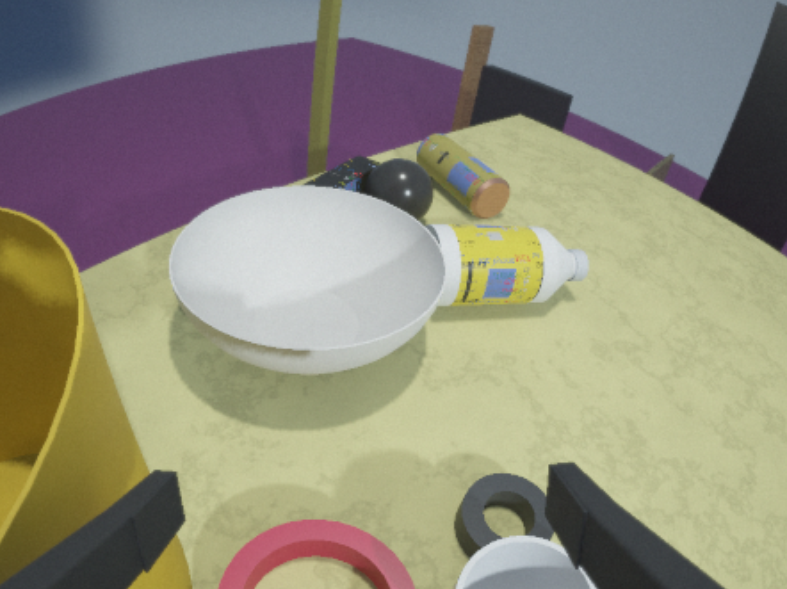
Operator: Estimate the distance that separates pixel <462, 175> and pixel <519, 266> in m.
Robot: 0.191
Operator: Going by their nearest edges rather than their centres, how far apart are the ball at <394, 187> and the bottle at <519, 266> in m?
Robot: 0.056
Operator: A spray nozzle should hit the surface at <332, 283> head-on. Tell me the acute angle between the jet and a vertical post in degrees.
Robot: 30
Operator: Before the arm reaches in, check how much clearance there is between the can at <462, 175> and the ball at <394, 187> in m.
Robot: 0.048
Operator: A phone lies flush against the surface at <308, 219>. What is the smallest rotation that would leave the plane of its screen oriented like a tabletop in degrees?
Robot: 58
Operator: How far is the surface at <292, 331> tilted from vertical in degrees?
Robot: 90
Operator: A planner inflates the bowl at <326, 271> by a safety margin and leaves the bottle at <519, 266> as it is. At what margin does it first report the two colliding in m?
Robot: 0.007
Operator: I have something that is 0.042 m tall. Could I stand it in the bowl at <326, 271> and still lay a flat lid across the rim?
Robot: yes
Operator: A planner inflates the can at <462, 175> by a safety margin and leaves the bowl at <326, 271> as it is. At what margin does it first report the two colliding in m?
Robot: 0.155
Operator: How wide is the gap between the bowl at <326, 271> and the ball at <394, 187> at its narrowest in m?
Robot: 0.060
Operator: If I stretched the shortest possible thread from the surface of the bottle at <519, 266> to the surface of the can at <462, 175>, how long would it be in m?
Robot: 0.092
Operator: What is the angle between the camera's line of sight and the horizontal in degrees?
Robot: 38
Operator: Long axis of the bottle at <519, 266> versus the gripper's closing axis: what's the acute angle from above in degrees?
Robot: 12
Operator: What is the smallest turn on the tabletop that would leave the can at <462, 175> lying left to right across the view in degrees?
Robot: 63
